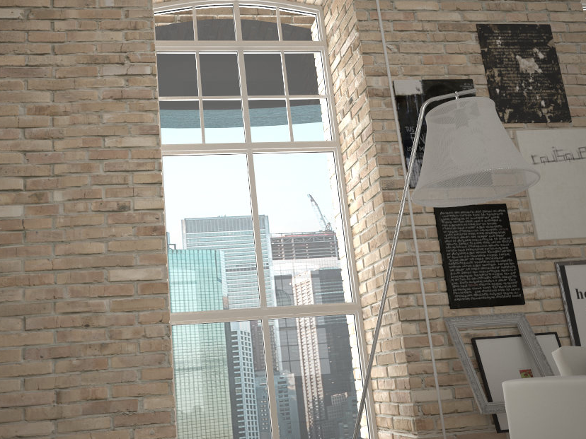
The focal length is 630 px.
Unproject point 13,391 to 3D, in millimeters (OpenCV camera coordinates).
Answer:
(-1568, 967, 3383)

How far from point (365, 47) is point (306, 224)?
1340 millimetres

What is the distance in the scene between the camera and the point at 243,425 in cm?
430

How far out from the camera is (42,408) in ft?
11.1

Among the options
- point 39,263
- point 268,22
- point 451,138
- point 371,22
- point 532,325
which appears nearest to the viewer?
point 451,138

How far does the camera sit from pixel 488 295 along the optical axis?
420 centimetres

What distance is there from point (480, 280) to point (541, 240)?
56cm

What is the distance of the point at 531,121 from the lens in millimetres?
4648

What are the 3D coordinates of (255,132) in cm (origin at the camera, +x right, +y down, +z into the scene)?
(-29, -68, 491)

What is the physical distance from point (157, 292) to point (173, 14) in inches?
97.0

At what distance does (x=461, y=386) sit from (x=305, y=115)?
232 centimetres

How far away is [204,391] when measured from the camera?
4.30 meters

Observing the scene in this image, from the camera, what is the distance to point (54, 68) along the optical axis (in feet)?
12.9

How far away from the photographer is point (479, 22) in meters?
4.81

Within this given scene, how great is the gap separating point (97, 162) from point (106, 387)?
4.53 ft

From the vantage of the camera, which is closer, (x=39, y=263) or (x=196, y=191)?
(x=39, y=263)

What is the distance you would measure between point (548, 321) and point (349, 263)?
1.36 metres

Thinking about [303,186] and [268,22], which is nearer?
[303,186]

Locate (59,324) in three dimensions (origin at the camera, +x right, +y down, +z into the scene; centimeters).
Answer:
(-136, 61, 353)

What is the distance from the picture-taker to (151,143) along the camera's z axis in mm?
3956

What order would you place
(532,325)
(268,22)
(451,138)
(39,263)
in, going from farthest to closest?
1. (268,22)
2. (532,325)
3. (39,263)
4. (451,138)

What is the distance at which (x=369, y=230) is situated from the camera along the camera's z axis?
4489 mm

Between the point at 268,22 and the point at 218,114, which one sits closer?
the point at 218,114
